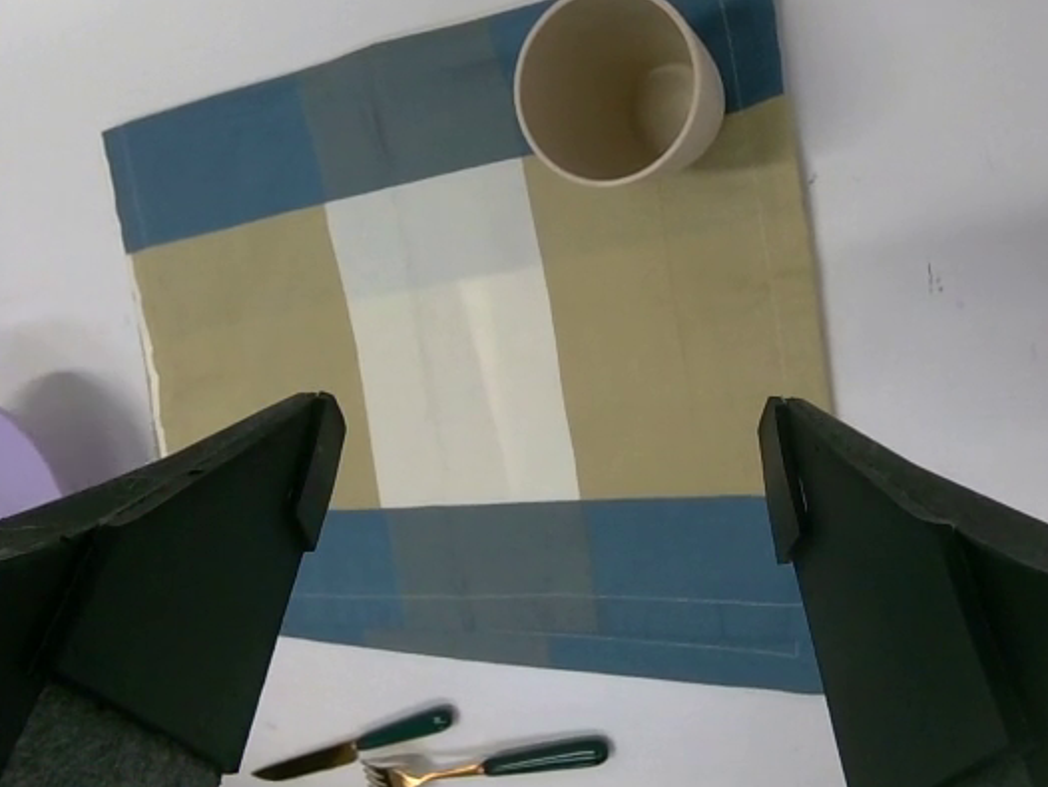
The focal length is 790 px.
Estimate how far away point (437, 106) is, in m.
0.450
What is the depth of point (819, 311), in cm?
38.6
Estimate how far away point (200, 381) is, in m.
0.546
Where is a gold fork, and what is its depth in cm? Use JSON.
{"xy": [580, 752], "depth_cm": 45.4}
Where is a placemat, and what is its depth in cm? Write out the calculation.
Pixel: (552, 357)
Opposite edges: (432, 32), (544, 664)
Apparent span = sqrt((544 - 432)**2 + (664 - 32)**2) = 642 px
Real span ~ 37.6 cm
Distance from the camera = focal length * real span / apparent span = 790 * 37.6 / 642 = 46.3 cm
